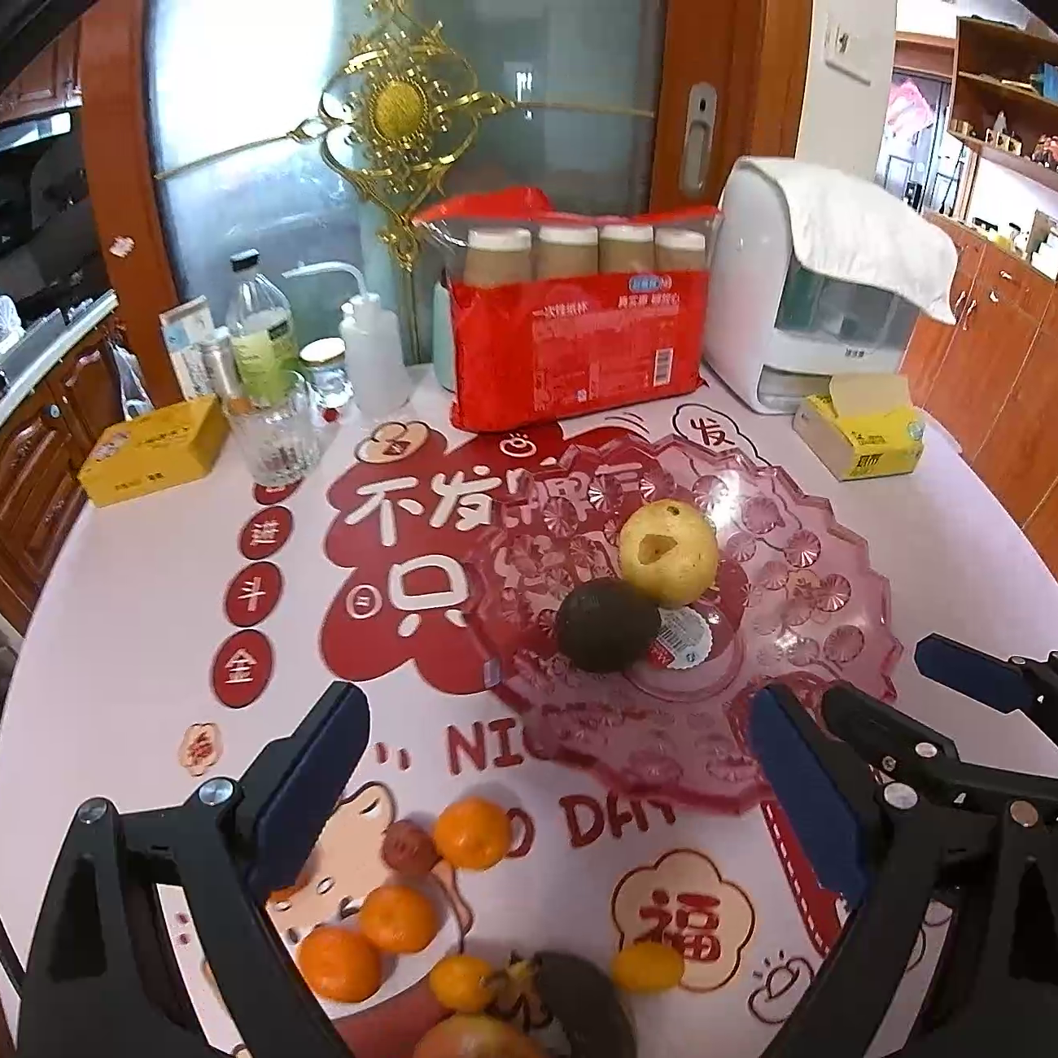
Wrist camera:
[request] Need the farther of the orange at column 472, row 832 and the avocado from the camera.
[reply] avocado
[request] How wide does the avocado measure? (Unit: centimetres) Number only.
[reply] 5.7
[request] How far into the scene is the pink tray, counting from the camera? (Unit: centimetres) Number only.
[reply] 32.8
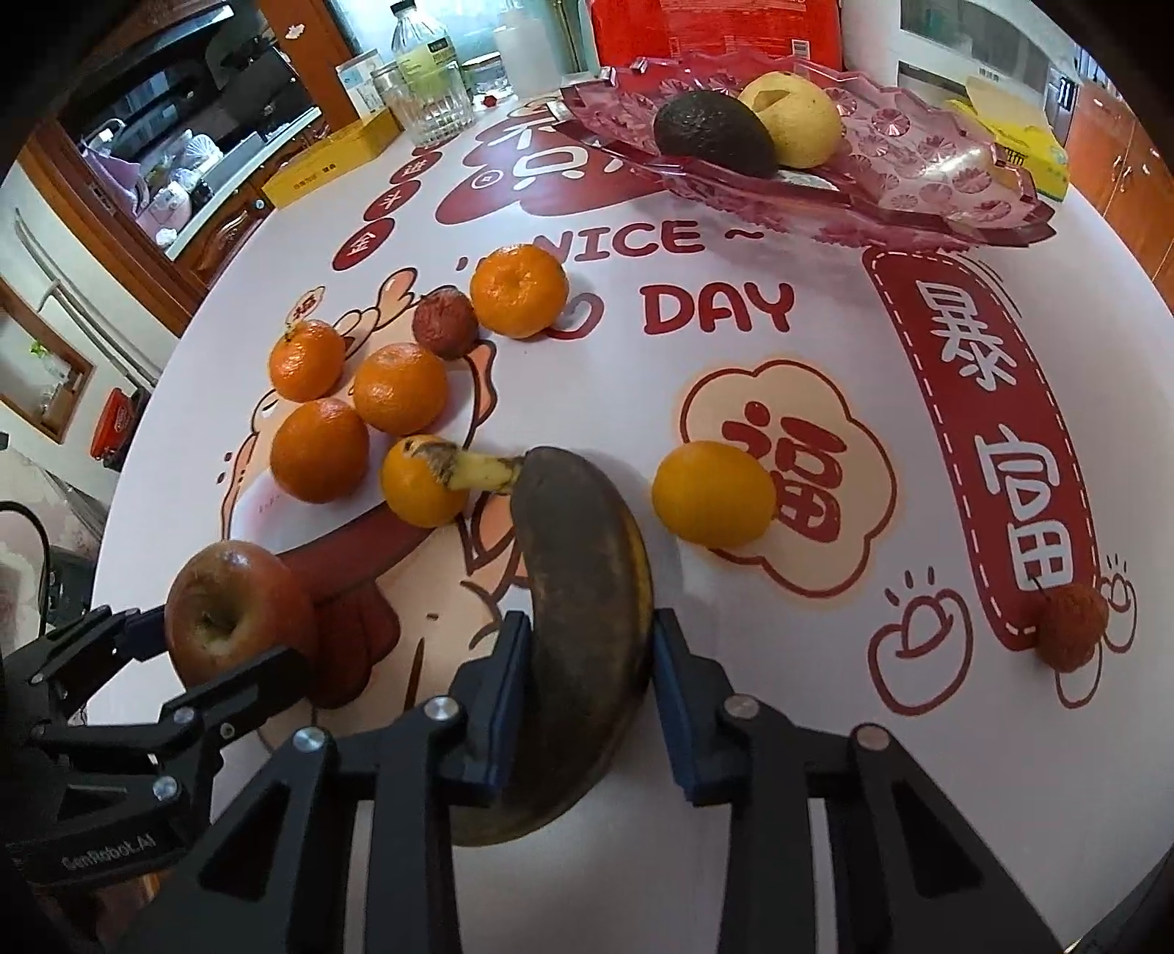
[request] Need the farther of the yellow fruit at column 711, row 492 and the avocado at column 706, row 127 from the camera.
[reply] avocado
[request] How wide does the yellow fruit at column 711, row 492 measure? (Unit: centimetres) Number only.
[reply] 3.6
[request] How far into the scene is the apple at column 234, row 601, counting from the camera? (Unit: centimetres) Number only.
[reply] 10.8
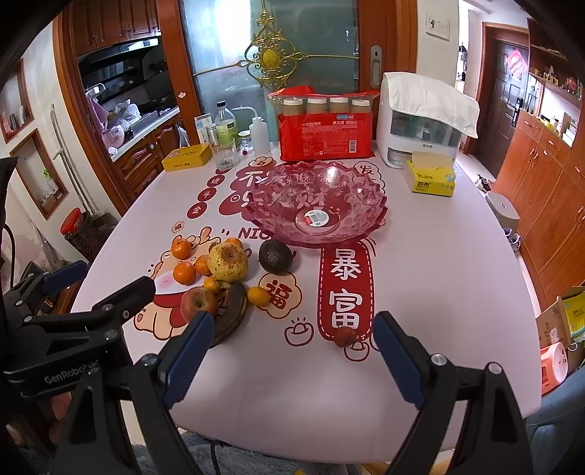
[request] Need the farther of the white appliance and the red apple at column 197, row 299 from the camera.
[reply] white appliance
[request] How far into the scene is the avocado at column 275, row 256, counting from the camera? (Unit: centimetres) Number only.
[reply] 36.9
